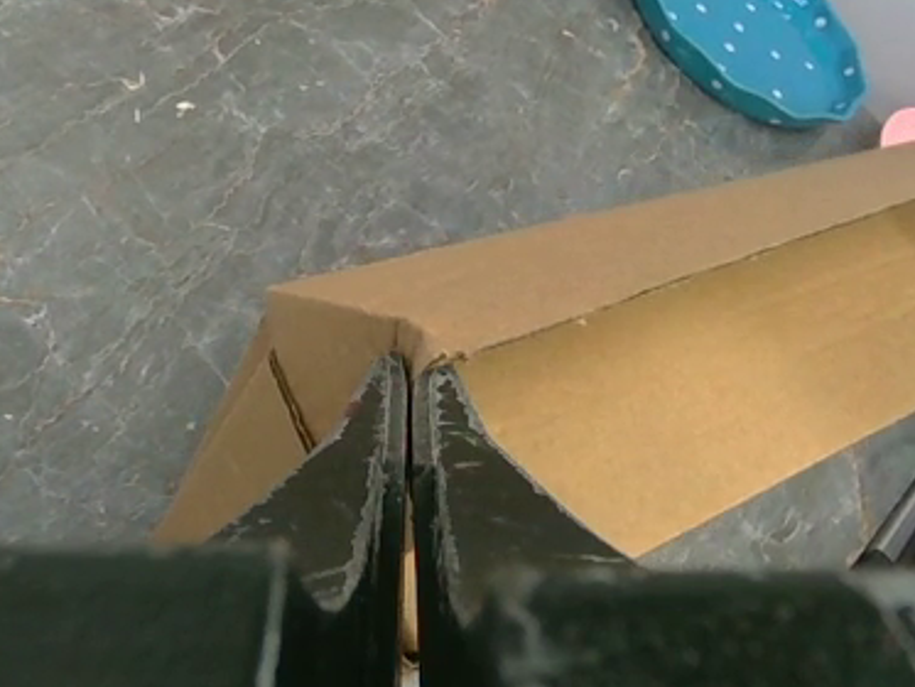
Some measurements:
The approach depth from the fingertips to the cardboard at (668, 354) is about 4 cm.
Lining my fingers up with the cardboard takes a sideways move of 6 cm to the right.
